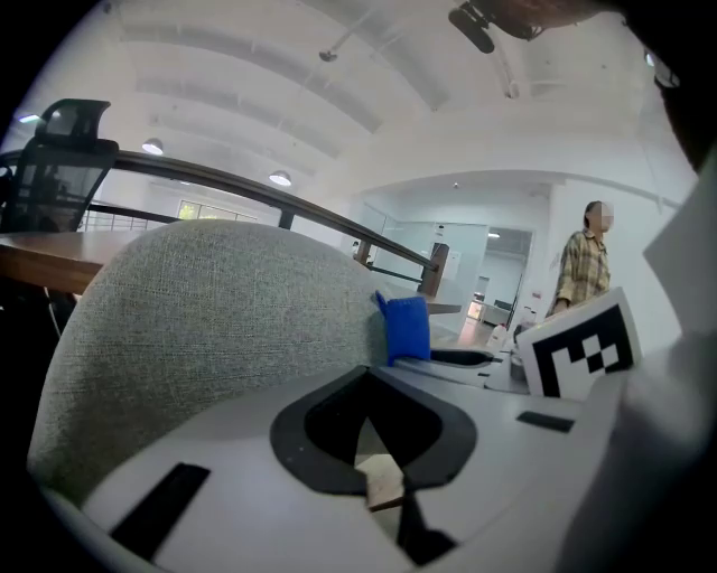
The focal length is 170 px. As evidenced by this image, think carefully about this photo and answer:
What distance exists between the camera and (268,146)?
3.273 meters

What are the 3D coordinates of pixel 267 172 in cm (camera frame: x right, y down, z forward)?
(-299.9, -354.0, 433.8)

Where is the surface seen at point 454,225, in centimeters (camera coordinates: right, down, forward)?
(208.8, -136.3, 347.3)

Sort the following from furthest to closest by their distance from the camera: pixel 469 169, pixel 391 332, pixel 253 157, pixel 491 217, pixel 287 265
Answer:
pixel 253 157 > pixel 491 217 > pixel 469 169 > pixel 391 332 > pixel 287 265

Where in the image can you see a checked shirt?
[584, 263]

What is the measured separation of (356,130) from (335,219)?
3521mm

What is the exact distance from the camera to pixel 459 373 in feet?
0.375

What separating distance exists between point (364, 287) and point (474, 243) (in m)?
3.878

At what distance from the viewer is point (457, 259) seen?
3.375m

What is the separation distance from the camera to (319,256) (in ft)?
0.506

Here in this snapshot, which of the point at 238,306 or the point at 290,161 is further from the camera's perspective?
the point at 290,161

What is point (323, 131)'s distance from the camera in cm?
295.1

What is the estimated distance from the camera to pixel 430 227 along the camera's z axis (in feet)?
12.744

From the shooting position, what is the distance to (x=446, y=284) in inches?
138.22

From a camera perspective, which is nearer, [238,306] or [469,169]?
[238,306]

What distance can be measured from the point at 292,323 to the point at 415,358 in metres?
0.120

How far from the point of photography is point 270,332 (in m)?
0.116

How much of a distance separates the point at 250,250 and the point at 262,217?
707.2 cm
